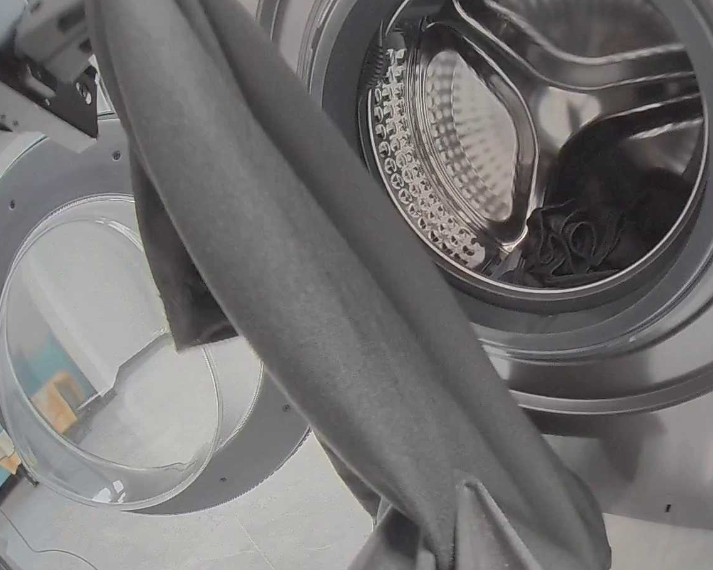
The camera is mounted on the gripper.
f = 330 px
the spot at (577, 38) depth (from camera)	11.2 inches
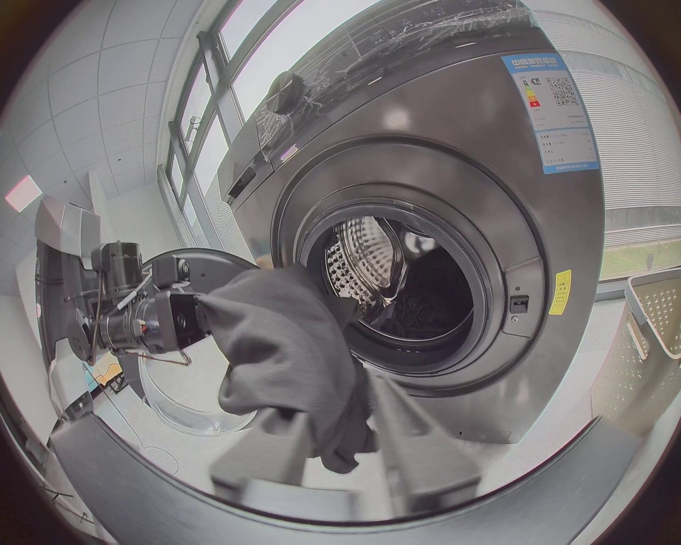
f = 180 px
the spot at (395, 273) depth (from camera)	22.1 inches
